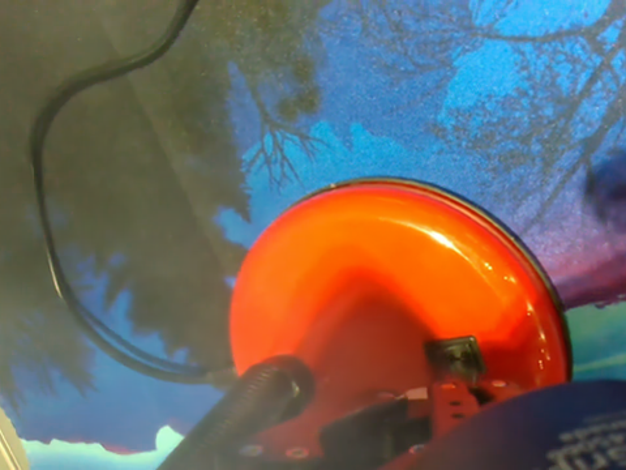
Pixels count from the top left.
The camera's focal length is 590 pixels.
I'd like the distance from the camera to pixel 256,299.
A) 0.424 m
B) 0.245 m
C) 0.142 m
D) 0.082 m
B
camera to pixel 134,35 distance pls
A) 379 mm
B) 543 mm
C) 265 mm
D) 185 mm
C
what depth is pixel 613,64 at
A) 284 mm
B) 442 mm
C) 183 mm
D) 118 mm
C
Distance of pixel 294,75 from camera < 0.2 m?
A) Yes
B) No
B
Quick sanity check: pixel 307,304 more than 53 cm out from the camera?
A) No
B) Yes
A
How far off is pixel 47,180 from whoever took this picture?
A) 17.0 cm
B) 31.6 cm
B
